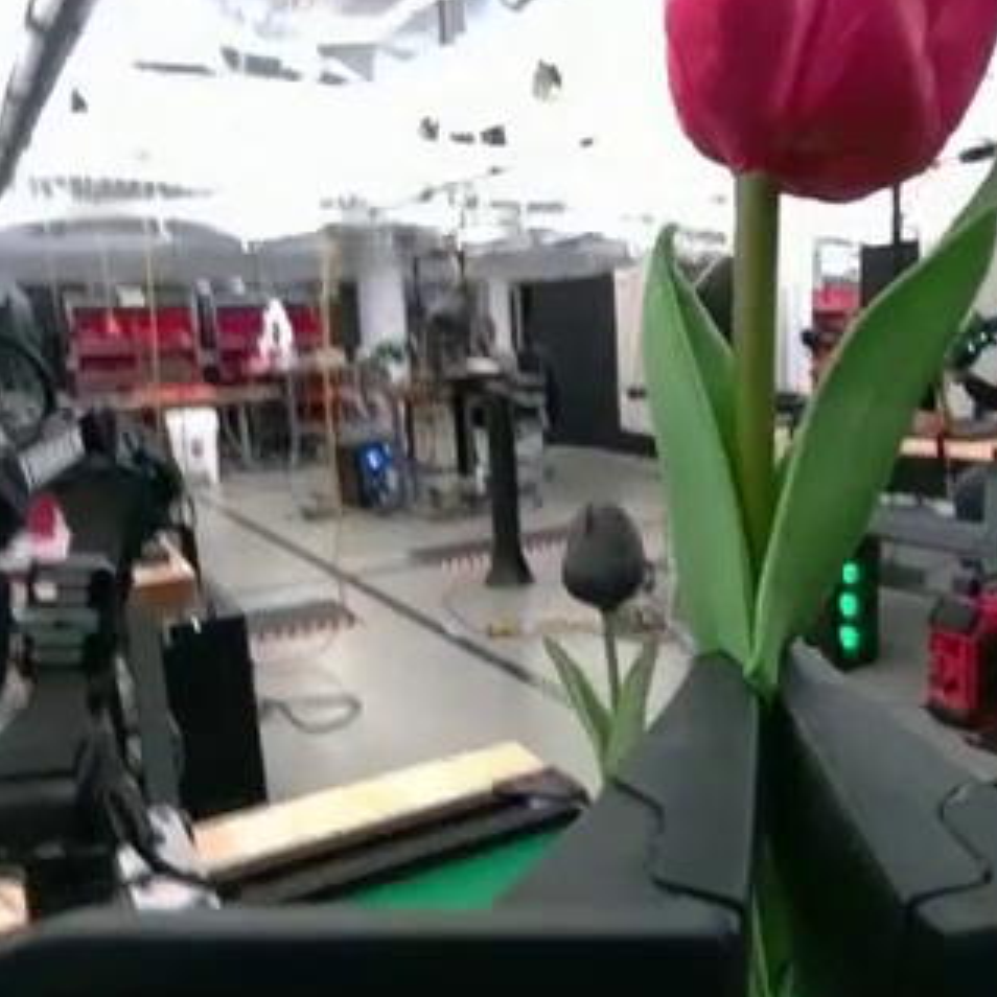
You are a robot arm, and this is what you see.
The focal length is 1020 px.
Which object has less sideways clearance from the picture's left border, the near-black artificial tulip at (603, 572) or the pink-red tulip at (826, 70)?
1) the pink-red tulip
2) the near-black artificial tulip
2) the near-black artificial tulip

If this photo were printed as a transparency, would the pink-red tulip at (826, 70) appear on the left or right when viewed face-up?
1) left
2) right
2) right

If the near-black artificial tulip at (603, 572) rolls and bumps the stem at (757, 199), does the stem at (757, 199) get pushed left or right as the camera sees it?
1) right
2) left
1) right

In a re-render with exponential distance fog, which would show weaker contrast, the near-black artificial tulip at (603, 572) or the stem at (757, 199)?
1) the stem
2) the near-black artificial tulip
2) the near-black artificial tulip

